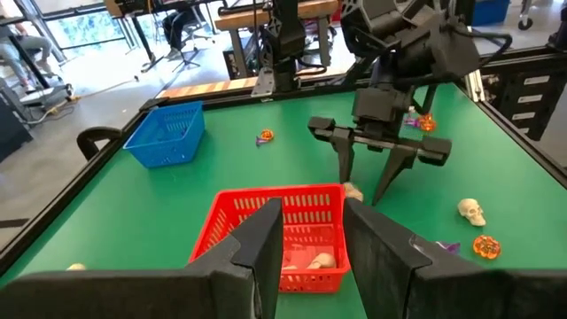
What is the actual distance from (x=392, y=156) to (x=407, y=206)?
6.6 cm

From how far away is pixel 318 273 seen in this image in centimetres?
25.5

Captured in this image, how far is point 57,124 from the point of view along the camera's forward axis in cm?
297.9

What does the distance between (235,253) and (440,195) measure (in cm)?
36.7

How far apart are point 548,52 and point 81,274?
0.845 m

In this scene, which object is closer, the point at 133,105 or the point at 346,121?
the point at 346,121

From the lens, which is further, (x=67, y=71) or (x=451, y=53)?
(x=67, y=71)

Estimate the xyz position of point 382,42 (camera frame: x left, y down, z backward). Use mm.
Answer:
(-127, -159, -377)

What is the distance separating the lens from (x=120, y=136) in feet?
2.046

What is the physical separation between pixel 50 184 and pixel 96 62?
9.090 feet

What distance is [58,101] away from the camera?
11.171 ft

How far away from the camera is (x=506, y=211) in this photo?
1.081 ft

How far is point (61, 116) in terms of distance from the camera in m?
3.122

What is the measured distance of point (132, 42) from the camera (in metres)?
3.954

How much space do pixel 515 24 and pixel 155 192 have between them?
3.942m

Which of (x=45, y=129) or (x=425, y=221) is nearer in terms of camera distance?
(x=425, y=221)

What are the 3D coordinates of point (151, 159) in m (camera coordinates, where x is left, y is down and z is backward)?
(0.241, -0.006, -0.509)

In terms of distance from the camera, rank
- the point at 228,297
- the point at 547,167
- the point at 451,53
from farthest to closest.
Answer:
the point at 547,167 → the point at 451,53 → the point at 228,297

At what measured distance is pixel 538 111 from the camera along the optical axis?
63.4 centimetres

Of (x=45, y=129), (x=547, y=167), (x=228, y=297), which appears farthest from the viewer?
(x=45, y=129)

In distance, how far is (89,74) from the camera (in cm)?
386.3

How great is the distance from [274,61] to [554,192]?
515mm

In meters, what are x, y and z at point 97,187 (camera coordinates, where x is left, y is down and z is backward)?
(0.337, 0.045, -0.507)

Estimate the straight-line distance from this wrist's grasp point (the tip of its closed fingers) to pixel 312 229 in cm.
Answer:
24.9

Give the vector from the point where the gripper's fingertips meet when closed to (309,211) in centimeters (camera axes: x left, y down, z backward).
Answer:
(-1.8, 4.1, -24.0)

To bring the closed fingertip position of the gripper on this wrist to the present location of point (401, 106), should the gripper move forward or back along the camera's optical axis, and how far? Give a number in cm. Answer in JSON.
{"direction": "forward", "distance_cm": 21.1}

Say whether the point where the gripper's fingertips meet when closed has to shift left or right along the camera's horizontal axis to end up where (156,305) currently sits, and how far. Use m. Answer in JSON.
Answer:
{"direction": "left", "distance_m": 0.027}
